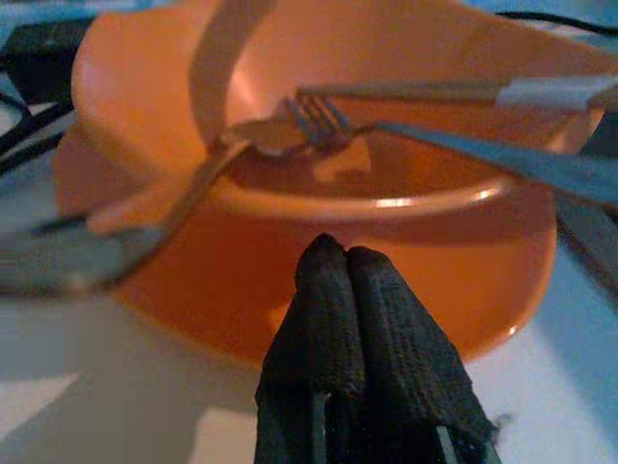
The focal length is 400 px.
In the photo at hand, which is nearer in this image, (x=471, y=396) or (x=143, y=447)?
(x=471, y=396)

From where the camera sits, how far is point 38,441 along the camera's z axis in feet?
0.377

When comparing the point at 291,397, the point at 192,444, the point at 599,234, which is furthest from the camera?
the point at 599,234

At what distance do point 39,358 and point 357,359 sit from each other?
12.4cm

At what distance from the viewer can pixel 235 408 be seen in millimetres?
118

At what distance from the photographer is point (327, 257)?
0.084 meters

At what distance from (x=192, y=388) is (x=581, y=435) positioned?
0.121 meters

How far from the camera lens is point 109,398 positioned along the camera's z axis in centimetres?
12.2

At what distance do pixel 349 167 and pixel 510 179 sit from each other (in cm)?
8.8

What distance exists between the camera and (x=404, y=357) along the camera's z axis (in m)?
0.060

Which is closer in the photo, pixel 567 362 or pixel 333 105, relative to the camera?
pixel 567 362

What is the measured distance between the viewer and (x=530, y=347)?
0.133m

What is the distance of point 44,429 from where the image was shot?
0.117 meters

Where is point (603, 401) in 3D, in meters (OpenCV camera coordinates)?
(0.095, 0.054, 0.124)

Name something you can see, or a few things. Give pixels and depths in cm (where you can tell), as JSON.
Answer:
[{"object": "spoon", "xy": [256, 134]}, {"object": "orange plate", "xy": [502, 280]}, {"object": "fork", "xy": [319, 115], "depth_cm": 17.5}]

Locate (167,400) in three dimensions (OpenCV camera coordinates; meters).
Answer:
(-0.044, 0.052, 0.121)

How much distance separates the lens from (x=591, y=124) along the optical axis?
10.2 cm

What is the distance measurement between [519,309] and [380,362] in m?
0.093
